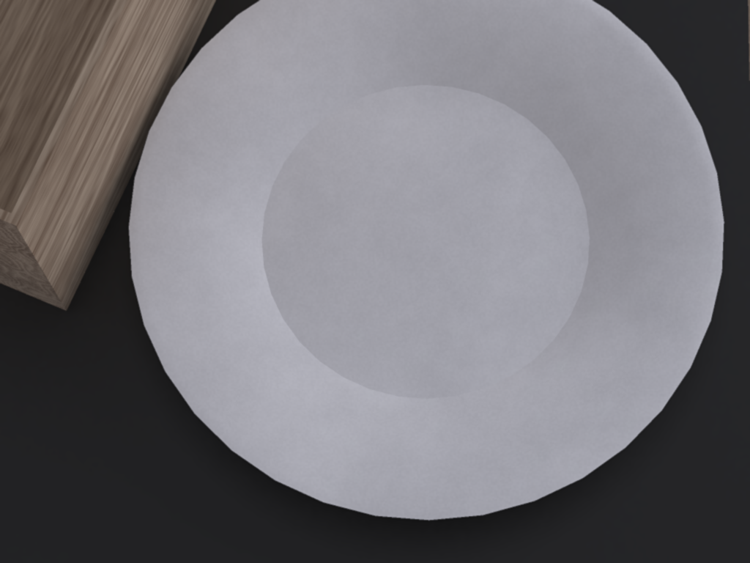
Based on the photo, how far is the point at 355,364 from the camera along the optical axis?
0.58 meters

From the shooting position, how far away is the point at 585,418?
565 mm

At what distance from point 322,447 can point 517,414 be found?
53 mm

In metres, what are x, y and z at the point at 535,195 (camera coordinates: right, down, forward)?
(0.045, -0.024, 0.592)

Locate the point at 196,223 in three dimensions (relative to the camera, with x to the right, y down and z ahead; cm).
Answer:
(-4.9, -1.6, 58.3)

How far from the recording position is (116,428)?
1.902ft

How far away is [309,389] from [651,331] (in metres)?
0.09

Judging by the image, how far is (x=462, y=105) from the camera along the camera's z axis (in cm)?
60.0

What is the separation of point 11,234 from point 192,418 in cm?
8.4

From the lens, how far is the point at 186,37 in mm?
598

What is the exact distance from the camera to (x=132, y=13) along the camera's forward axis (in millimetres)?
538

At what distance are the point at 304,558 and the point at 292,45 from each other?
0.14m

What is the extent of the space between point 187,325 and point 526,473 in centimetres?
9.9

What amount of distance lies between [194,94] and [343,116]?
43 mm

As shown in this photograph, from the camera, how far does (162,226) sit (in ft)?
1.90

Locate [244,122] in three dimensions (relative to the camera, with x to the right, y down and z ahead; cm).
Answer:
(-3.6, -4.4, 59.2)

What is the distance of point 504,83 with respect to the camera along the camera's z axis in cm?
59.9

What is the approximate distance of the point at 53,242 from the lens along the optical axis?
0.55m
